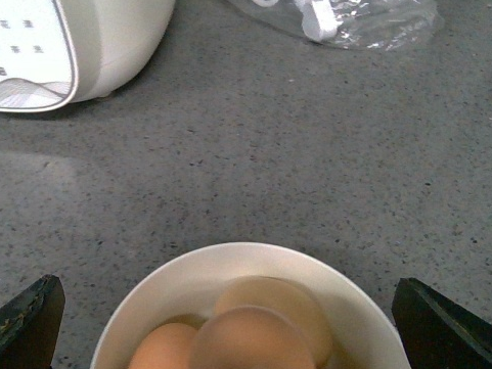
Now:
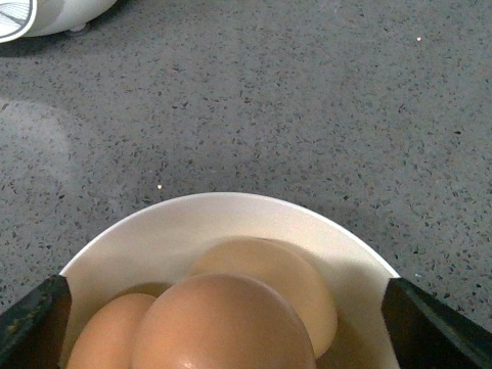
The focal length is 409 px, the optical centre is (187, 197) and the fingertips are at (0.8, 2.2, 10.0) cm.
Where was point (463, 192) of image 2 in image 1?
[433, 235]
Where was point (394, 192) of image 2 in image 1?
[376, 235]
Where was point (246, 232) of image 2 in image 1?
[259, 273]
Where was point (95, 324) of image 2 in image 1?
[145, 348]
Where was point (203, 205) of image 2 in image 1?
[225, 253]
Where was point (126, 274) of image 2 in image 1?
[165, 308]
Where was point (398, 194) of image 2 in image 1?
[380, 237]
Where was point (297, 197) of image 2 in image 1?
[297, 241]
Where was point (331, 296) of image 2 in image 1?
[327, 323]
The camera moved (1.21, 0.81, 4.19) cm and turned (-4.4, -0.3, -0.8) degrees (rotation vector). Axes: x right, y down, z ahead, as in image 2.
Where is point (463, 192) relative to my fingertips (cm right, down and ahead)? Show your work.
Same point in image 1: (433, 235)
Lens distortion: small
With the camera's turn undone = (433, 235) rotated by (4.4, 0.3, 0.8) degrees = (434, 207)
Disparity in x = 434 − 463 = -29 px
Pixels from centre = 434 − 187 = 247 px
Depth = (focal length × move right − pixels from centre × move ahead) ÷ disparity = (409 × 1.21 − 247 × 4.19) ÷ (-29) = (494.89 − 1034.93) ÷ (-29) = -540.04 ÷ (-29) = 18.6 cm
Right of the camera ≈ 12.7 cm
Down from the camera ≈ -0.2 cm
Offset = (right, down, depth) − fingertips = (12.7, -0.2, 18.6) − (0.8, 2.2, 10.0) = (11.9, -2.4, 8.6) cm
Between the fingers? no
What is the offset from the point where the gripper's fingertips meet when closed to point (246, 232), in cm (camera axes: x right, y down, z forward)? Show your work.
Same point in image 1: (259, 273)
Lens distortion: small
With the camera's turn undone = (259, 273) rotated by (4.4, 0.3, 0.8) degrees = (260, 242)
Disparity in x = 260 − 246 = 14 px
Pixels from centre = 260 − 187 = 73 px
Depth = (focal length × move right − pixels from centre × move ahead) ÷ disparity = (409 × 1.21 − 73 × 4.19) ÷ 14 = (494.89 − 305.87) ÷ 14 = 189.02 ÷ 14 = 13.5 cm
Right of the camera = (x − centre x) × depth ÷ focal length = (246 − 187) × 13.5 ÷ 409 = 1.9 cm
Down from the camera = (y − centre y) × depth ÷ focal length = (232 − 197) × 13.5 ÷ 409 = 1.2 cm
Offset = (right, down, depth) − fingertips = (1.9, 1.2, 13.5) − (0.8, 2.2, 10.0) = (1.1, -1.0, 3.5) cm
Between the fingers? no
